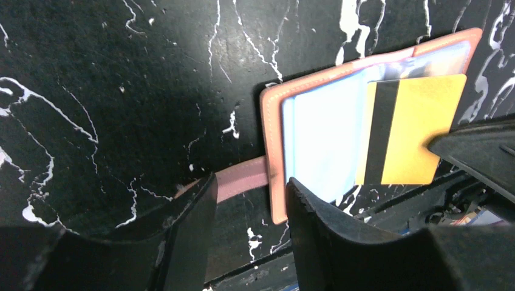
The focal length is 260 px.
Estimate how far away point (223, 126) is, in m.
0.136
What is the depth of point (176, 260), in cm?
7.8
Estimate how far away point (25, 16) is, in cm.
8.3
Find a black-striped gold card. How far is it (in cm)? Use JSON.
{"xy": [412, 104], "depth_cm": 15.9}
